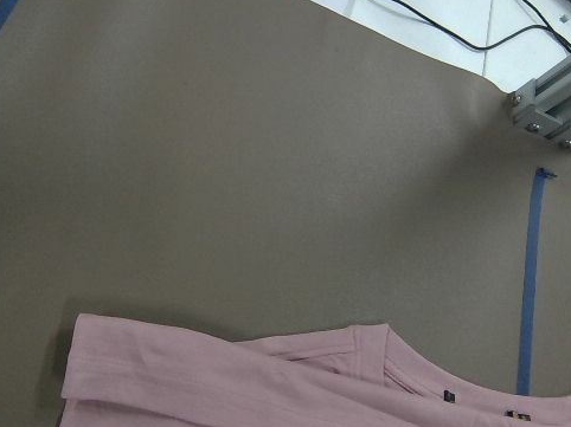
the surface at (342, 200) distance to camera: 0.37 metres
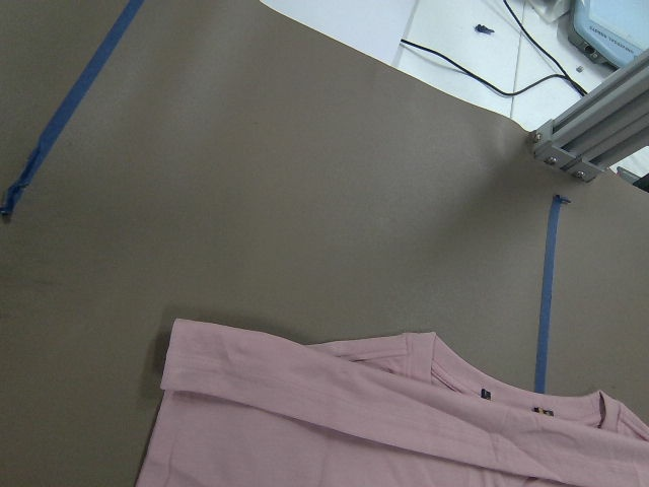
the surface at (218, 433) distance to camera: 0.28 metres
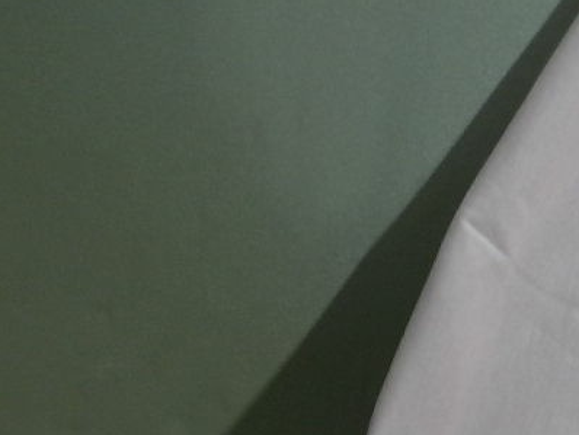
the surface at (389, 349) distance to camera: 0.20 metres
